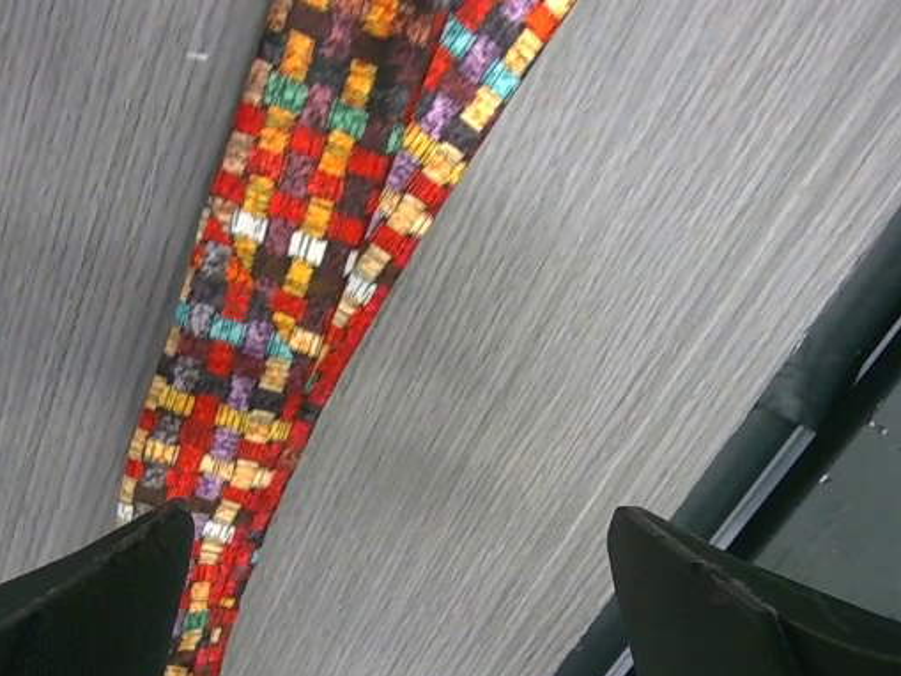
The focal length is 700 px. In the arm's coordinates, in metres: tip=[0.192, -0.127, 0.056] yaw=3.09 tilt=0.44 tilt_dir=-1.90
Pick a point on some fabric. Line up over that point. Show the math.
Fabric: pixel (372, 101)
Spot straight below the gripper: (386, 420)
Error right in the image ≈ -0.002 m
Error up in the image ≈ 0.079 m
Image right, in the arm's axes = (cos(yaw), sin(yaw)) = (cos(3.09), sin(3.09)) = (-0.999, 0.052)
Image up, in the arm's axes = (-sin(yaw), cos(yaw)) = (-0.052, -0.999)
Move = error right · image right + error up · image up = -0.002 · (-0.999, 0.052) + 0.079 · (-0.052, -0.999) = (-0.002, -0.079) m
Target = tip + move = (0.192, -0.127) + (-0.002, -0.079) = (0.190, -0.206) m
Length of the move = √((-0.002)² + (-0.079)²) = 0.079 m
Lined up before moving (within 0.02 m)? 0.079 ≥ 0.02, so no
